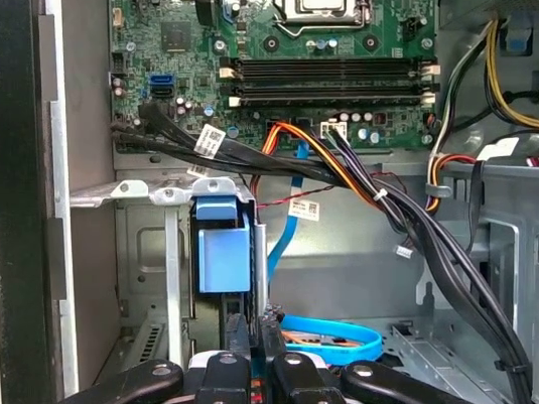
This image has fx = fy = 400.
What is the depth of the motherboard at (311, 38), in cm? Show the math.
Real span ~ 24.5 cm
Edge pixels: (110, 38), (434, 38)
Apparent span = 434 - 110 = 324 px
Distance from the camera = focal length * real span / apparent span = 400 * 24.5 / 324 = 30.2 cm
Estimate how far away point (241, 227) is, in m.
0.174
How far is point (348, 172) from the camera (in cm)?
25.1
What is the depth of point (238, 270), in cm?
16.6
